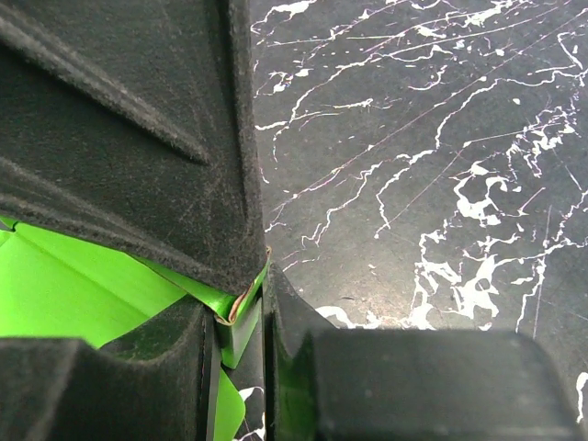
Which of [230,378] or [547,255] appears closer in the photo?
[230,378]

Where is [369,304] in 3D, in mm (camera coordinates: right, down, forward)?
(36, 40, 194)

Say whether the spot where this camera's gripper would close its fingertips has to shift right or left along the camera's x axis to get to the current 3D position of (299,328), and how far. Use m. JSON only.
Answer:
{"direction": "right", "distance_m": 0.020}

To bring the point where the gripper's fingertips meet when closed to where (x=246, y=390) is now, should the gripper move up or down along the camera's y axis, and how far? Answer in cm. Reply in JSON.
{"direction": "down", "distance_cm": 5.2}

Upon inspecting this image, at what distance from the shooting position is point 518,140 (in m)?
0.26

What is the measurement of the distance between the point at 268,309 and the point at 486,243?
16.4 cm

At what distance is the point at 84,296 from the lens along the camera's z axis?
0.14 meters

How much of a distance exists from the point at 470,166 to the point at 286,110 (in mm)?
116

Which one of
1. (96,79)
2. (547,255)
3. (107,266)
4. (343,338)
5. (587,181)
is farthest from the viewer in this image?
(587,181)

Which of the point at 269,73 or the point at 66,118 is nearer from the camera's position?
the point at 66,118

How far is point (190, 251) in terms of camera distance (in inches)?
3.40

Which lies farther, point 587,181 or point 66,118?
point 587,181

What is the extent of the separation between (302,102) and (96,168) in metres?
0.20

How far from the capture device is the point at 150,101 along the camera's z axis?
6.7 cm

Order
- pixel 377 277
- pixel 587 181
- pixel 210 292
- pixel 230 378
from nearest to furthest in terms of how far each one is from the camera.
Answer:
pixel 210 292
pixel 230 378
pixel 377 277
pixel 587 181

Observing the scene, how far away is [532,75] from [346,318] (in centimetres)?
23.3

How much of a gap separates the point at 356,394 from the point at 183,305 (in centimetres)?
7.3

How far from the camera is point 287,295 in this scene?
10.6 cm

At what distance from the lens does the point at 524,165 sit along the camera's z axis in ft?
0.83

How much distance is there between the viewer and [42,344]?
0.03m

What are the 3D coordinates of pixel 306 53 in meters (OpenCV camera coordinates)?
(0.008, -0.113, 0.272)

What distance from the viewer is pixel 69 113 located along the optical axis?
62mm

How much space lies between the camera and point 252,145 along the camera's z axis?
0.08 m

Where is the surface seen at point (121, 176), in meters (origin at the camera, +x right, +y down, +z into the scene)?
(-0.032, -0.008, 0.071)

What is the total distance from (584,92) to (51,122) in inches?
13.61

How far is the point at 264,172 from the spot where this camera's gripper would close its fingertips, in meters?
0.09

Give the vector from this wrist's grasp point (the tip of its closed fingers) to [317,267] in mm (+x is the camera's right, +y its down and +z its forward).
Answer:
(31, 4, 50)
